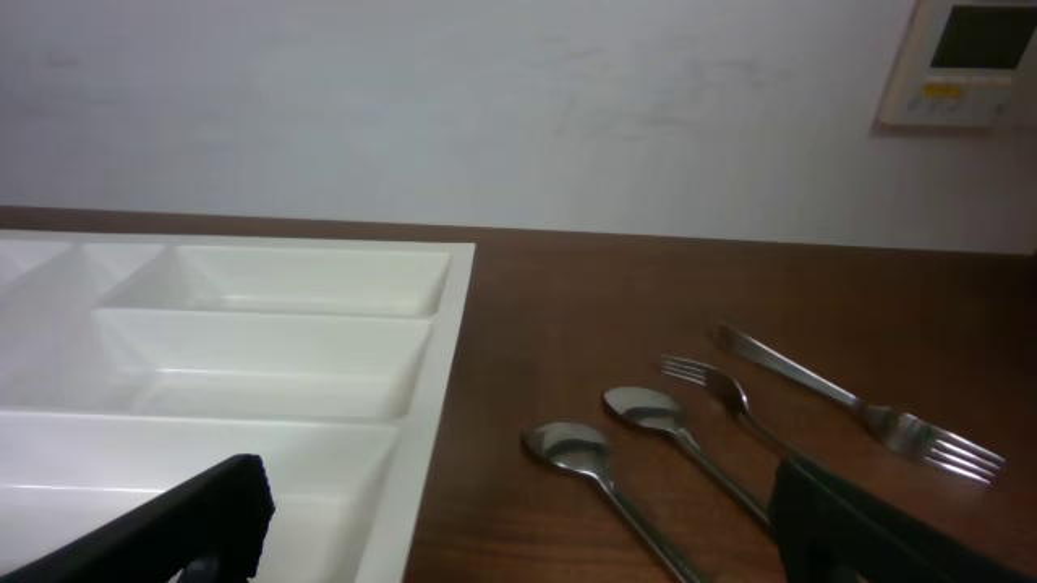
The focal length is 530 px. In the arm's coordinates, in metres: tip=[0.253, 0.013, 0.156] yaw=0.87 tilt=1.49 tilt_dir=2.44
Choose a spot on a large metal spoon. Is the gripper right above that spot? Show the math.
Large metal spoon: at (567, 444)
Going straight down, the gripper lands: below the image
Error right in the image ≈ 0.037 m
Error up in the image ≈ 0.172 m
Image right, in the arm's axes = (cos(yaw), sin(yaw)) = (cos(0.87), sin(0.87)) = (0.645, 0.764)
Image up, in the arm's axes = (-sin(yaw), cos(yaw)) = (-0.764, 0.645)
Move = error right × image right + error up × image up = 0.037 × (0.645, 0.764) + 0.172 × (-0.764, 0.645) = (-0.108, 0.139) m
Target = tip + move = (0.253, 0.013) + (-0.108, 0.139) = (0.145, 0.152) m
Distance to move = √((-0.108)² + 0.139²) = 0.176 m
Lined up (within 0.02 m)? 0.176 ≥ 0.02, so no
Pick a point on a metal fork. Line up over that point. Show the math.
Metal fork: at (927, 444)
Going straight down, the gripper lands: below the image
Error right in the image ≈ 0.267 m
Error up in the image ≈ 0.177 m
Image right, in the arm's axes = (cos(yaw), sin(yaw)) = (cos(0.87), sin(0.87)) = (0.645, 0.764)
Image up, in the arm's axes = (-sin(yaw), cos(yaw)) = (-0.764, 0.645)
Move = error right × image right + error up × image up = 0.267 × (0.645, 0.764) + 0.177 × (-0.764, 0.645) = (0.037, 0.318) m
Target = tip + move = (0.253, 0.013) + (0.037, 0.318) = (0.290, 0.331) m
Distance to move = √(0.037² + 0.318²) = 0.320 m
Lined up to begin with (within 0.02 m)? 0.320 ≥ 0.02, so no
